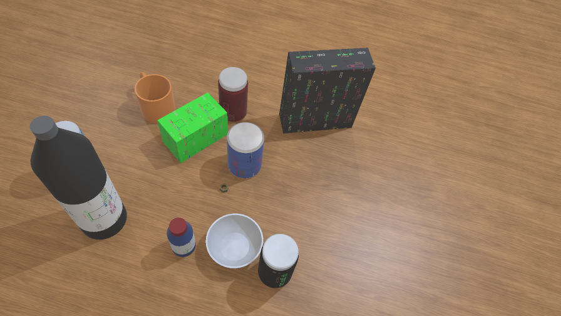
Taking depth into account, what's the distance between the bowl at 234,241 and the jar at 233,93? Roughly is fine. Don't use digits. thirty-one centimetres
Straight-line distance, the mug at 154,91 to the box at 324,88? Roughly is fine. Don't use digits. forty centimetres
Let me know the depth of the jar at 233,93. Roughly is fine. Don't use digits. eighty-nine centimetres
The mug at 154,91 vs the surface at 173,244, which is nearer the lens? the surface at 173,244
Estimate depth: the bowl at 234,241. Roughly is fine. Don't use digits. eighty-two centimetres
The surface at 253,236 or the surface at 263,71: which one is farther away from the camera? the surface at 263,71
